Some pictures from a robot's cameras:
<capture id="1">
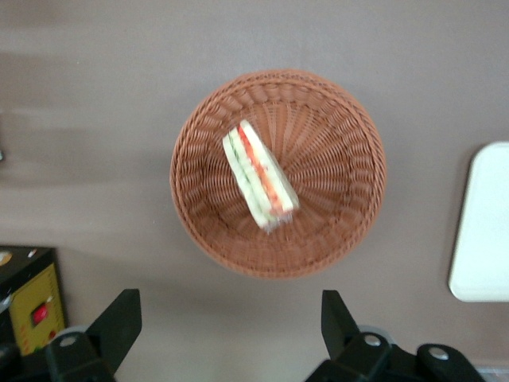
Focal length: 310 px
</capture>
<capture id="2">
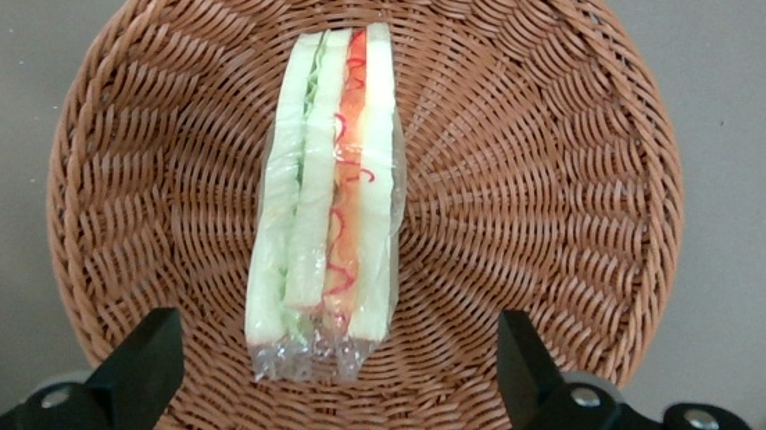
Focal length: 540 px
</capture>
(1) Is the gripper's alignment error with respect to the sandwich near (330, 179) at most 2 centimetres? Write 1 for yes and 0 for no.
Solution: 0
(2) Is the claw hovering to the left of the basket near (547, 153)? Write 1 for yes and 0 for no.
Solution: 1
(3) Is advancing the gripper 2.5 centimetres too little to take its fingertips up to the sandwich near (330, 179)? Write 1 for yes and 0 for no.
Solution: 1
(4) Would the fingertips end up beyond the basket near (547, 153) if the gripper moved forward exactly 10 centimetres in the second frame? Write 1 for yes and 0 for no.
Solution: 0
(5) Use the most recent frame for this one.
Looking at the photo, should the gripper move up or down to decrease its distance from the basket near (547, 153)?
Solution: Up.
